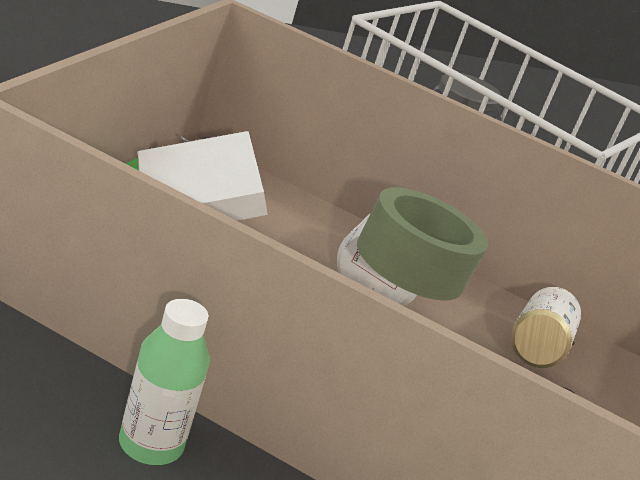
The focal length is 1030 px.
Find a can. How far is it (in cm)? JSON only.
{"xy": [546, 327], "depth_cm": 89.9}
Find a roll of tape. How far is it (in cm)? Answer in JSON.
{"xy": [417, 250], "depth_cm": 84.1}
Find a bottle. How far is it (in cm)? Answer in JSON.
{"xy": [166, 385], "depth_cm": 70.8}
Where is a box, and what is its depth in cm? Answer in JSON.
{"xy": [211, 173], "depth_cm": 90.4}
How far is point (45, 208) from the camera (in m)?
0.792
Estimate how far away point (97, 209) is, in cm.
77.0
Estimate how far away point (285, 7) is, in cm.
322.7
